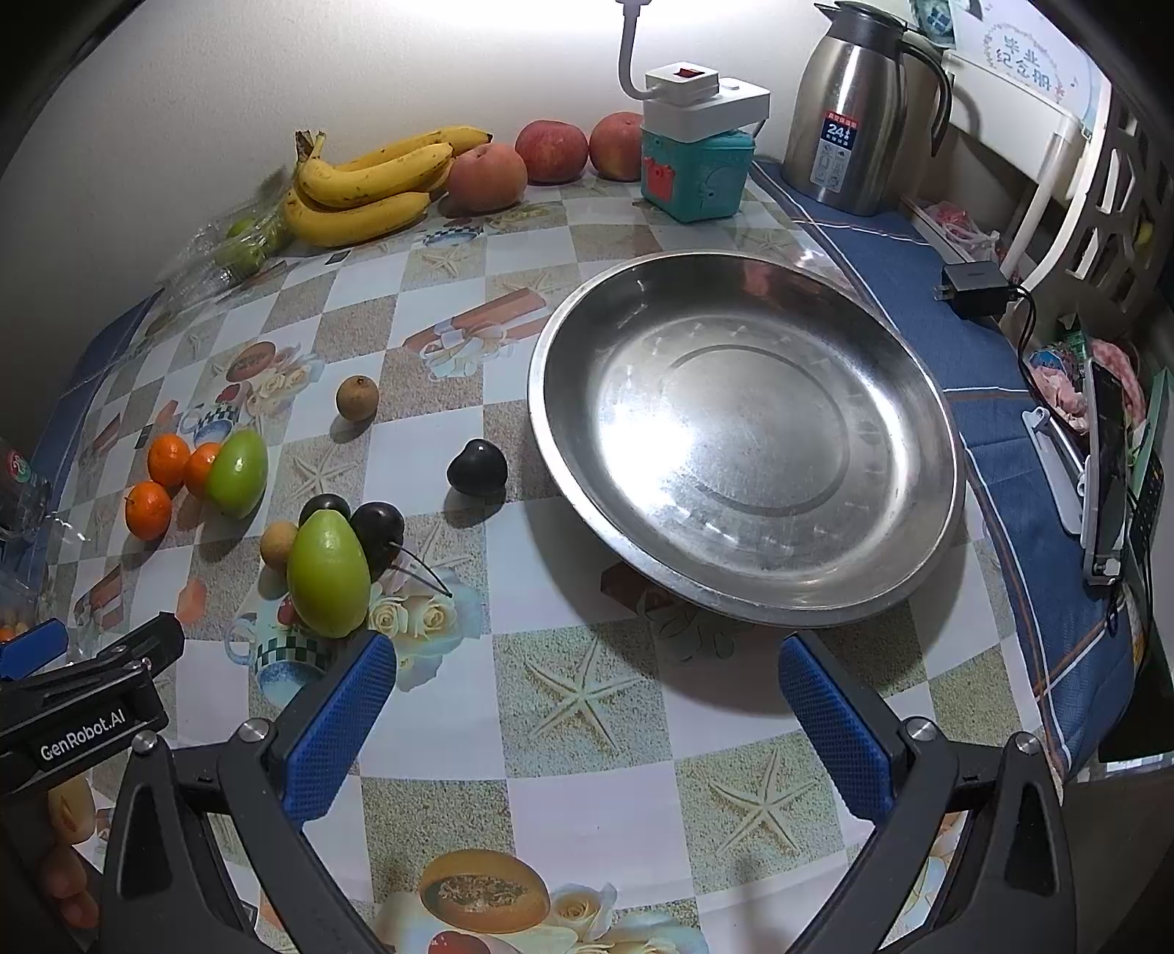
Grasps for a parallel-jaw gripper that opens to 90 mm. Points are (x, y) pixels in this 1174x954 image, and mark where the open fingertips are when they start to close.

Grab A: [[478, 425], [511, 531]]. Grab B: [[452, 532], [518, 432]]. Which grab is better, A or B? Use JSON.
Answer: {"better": "A", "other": "blocked"}

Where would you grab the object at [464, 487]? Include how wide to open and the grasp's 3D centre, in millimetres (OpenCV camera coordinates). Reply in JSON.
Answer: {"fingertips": [[474, 431], [490, 532]], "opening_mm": 56, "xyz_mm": [-48, -12, 206]}

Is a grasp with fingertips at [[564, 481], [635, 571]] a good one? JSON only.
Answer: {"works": false, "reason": "too_narrow"}

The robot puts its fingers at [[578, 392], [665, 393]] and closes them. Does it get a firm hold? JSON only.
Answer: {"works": false, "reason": "too_narrow"}

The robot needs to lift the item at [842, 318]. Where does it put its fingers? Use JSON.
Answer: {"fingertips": [[514, 407], [603, 406]]}

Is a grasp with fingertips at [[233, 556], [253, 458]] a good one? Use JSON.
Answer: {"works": false, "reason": "finger_hits_object"}

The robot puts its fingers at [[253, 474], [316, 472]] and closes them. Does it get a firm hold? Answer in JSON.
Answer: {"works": false, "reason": "finger_hits_object"}

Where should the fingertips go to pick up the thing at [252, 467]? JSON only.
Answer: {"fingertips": [[210, 509], [281, 500]]}

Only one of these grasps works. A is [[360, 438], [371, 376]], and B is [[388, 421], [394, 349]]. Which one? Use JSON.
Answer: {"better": "A", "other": "slips"}

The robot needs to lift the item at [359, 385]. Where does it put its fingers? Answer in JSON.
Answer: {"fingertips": [[329, 431], [395, 384]]}

